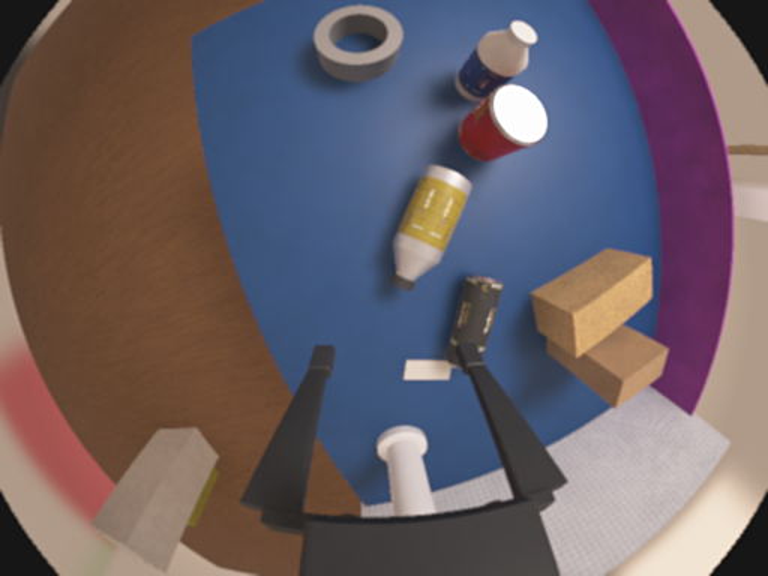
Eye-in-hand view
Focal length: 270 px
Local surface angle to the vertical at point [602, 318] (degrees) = 90
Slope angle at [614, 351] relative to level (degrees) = 90
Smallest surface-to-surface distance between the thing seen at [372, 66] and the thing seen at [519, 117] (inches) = 5
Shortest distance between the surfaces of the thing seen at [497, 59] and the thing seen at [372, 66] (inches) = 3
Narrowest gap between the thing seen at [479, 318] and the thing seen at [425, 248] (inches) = 2
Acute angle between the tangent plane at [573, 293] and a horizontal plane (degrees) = 90
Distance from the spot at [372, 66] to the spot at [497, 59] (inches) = 6
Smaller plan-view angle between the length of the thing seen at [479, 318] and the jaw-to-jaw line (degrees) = 81
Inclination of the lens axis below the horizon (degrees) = 75
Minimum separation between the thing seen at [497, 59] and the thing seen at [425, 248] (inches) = 5
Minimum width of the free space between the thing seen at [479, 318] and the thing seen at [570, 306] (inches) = 3
